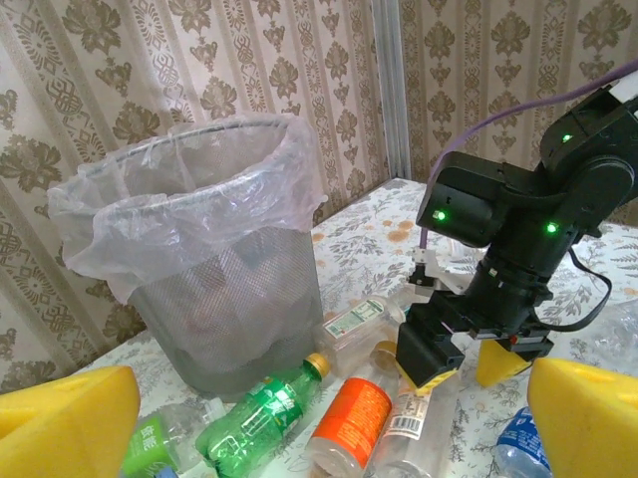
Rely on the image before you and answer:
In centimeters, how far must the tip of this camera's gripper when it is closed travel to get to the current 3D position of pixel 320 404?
39.0

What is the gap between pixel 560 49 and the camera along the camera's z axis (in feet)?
2.115

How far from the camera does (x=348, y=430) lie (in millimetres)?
357

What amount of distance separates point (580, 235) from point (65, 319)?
0.642 meters

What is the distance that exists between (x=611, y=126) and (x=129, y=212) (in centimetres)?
35.3

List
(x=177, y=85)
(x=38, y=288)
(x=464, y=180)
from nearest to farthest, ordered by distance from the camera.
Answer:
(x=464, y=180) < (x=38, y=288) < (x=177, y=85)

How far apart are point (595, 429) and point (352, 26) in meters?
0.860

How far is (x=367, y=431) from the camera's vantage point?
35.9 centimetres

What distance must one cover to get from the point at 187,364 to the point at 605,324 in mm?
507

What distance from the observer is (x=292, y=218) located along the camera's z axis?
387mm

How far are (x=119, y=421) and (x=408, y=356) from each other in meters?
0.302

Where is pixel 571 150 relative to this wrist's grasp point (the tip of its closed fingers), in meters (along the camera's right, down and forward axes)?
(0.175, -0.097, 0.179)

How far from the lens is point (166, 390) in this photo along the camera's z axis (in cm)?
50.9

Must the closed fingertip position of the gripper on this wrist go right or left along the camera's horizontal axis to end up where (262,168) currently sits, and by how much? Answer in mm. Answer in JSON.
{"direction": "left", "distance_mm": 54}

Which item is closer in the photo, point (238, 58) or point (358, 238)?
point (238, 58)

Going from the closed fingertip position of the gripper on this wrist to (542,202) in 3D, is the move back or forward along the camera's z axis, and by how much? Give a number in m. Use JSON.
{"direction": "forward", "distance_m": 0.201}

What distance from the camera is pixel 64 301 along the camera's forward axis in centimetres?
54.9

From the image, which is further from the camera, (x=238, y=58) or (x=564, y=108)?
(x=564, y=108)

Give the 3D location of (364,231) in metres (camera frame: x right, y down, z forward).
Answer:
(0.082, -0.016, 0.765)

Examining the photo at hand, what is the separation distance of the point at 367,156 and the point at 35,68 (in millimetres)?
649

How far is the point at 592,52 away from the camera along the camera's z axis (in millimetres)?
617

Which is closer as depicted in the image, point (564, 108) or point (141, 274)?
point (141, 274)

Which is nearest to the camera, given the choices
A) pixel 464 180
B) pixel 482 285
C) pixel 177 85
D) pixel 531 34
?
pixel 464 180

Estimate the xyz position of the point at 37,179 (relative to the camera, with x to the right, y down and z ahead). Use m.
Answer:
(-0.365, -0.077, 0.492)

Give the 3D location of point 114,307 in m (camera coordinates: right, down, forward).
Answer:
(-0.325, 0.105, 0.601)

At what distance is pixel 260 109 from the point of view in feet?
2.272

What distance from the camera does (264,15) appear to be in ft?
2.131
